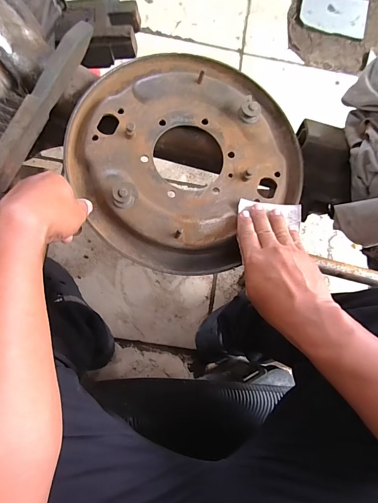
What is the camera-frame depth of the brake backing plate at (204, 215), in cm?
40.0
